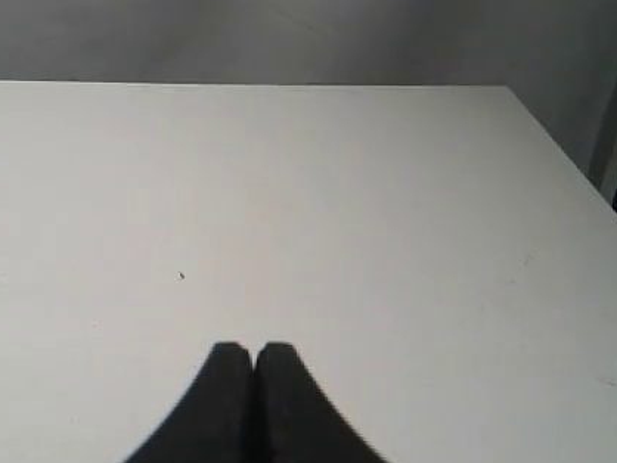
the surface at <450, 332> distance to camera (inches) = 16.3
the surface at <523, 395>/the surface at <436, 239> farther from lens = surface at <436, 239>
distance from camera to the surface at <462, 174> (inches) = 22.3
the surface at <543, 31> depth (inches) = 35.7
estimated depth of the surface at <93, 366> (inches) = 14.3
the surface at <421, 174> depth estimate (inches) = 22.1
